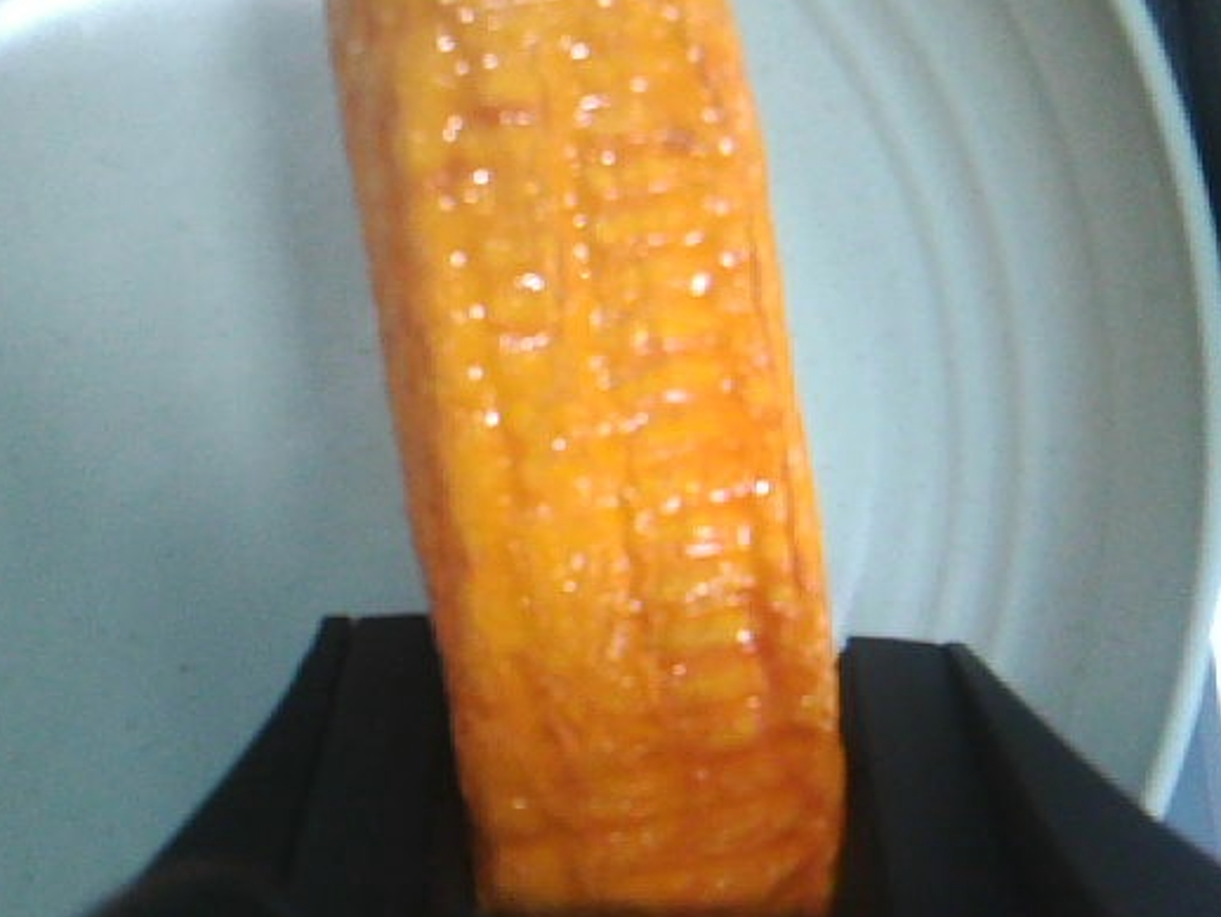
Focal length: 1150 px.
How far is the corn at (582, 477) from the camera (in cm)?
9.5
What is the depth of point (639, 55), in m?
0.091
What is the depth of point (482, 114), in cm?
8.8
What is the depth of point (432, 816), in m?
0.087
